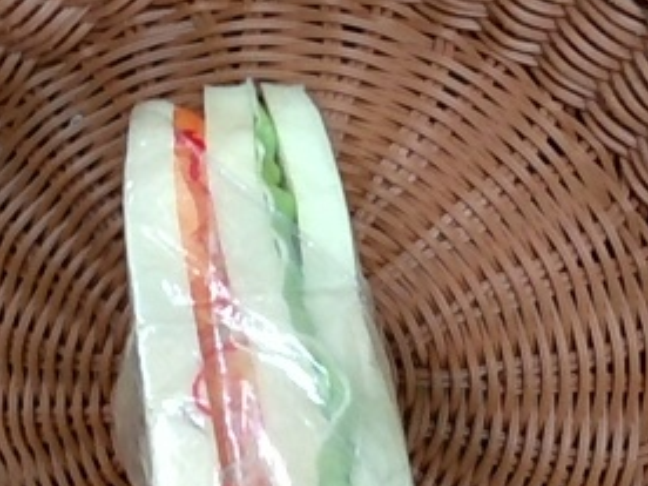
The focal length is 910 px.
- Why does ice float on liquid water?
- Ice is less dense than liquid water.
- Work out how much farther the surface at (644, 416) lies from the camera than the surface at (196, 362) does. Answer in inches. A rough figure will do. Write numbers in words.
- Three inches.
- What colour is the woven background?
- Brown
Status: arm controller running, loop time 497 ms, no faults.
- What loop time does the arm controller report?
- 497 ms
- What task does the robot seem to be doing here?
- Picking up or placing a sandwich
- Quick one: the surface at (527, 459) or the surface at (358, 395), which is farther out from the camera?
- The surface at (527, 459).
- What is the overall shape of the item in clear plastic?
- It is long and narrow, with straight layers side by side.
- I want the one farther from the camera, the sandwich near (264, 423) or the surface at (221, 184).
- The surface at (221, 184).
